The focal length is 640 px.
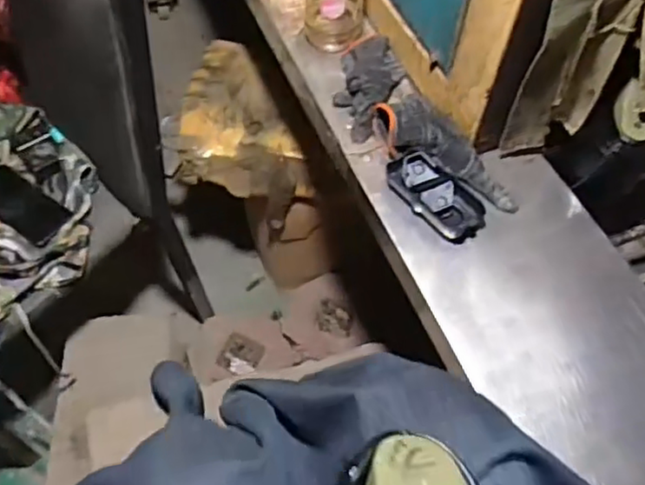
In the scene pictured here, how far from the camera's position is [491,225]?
691 mm

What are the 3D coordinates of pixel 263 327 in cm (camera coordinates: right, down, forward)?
(-12.4, 17.2, 131.7)

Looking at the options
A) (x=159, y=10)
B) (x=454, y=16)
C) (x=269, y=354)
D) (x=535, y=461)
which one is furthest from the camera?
(x=159, y=10)

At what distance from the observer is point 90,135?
94.3cm

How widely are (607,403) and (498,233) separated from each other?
19.1 cm

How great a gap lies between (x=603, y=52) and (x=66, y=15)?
629 mm

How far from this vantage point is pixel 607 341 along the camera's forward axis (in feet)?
2.07

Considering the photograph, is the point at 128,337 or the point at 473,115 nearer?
the point at 473,115

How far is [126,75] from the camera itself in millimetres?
786

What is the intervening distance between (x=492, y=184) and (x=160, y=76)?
1.54 m

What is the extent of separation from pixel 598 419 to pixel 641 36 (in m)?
0.35

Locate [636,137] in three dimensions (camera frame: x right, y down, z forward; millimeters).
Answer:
(309, -105, 656)

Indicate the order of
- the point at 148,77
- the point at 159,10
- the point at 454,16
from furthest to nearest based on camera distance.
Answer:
the point at 159,10, the point at 148,77, the point at 454,16

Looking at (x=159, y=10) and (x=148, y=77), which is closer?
(x=148, y=77)

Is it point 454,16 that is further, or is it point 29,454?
point 29,454

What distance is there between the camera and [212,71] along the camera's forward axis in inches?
47.14

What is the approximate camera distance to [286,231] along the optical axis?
1.20 metres

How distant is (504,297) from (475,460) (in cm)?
25.1

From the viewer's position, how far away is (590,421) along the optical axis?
586mm

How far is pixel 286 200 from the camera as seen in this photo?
1100 mm

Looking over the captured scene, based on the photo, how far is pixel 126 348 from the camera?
1121mm

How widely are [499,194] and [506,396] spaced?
0.719ft

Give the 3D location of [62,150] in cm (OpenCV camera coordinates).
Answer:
(-42.3, -14.9, 99.3)
